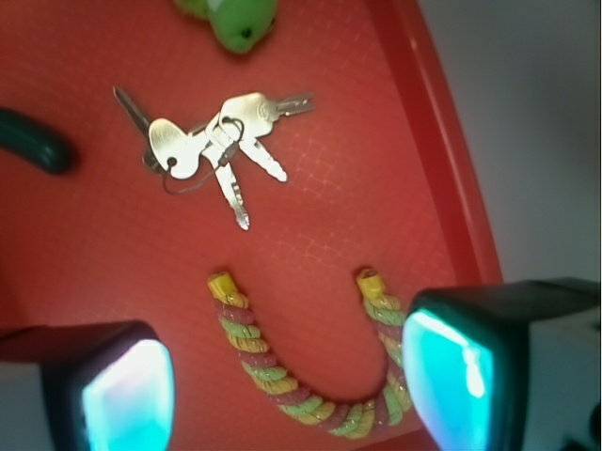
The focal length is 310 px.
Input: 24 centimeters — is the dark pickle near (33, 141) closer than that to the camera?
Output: Yep
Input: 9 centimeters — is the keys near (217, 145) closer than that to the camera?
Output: Nope
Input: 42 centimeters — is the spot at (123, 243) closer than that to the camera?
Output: Yep
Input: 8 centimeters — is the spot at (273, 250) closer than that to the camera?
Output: Nope
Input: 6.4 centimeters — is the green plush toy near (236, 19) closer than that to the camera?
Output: Nope
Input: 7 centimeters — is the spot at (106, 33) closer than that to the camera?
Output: Nope
